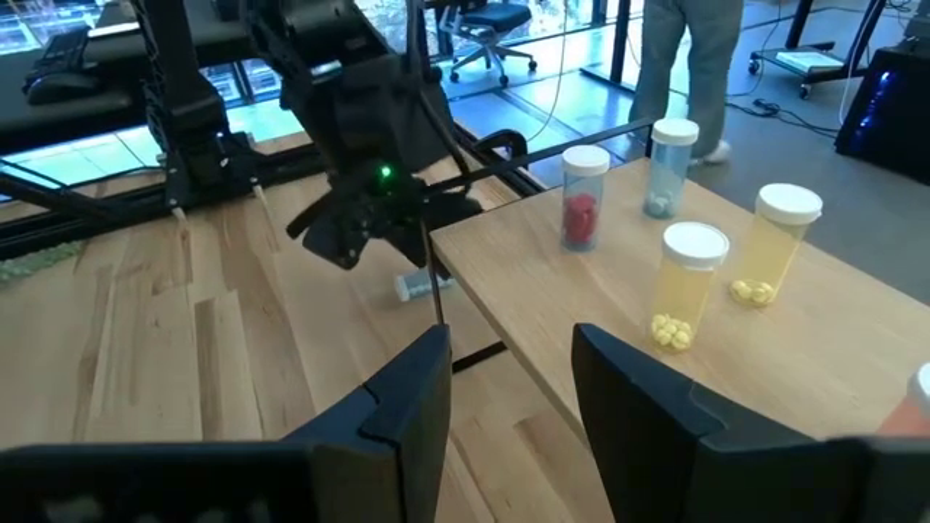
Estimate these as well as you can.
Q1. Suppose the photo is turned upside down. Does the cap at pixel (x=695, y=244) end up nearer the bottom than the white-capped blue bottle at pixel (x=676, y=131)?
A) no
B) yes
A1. A)

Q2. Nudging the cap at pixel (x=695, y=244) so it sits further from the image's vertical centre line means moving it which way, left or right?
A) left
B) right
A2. B)

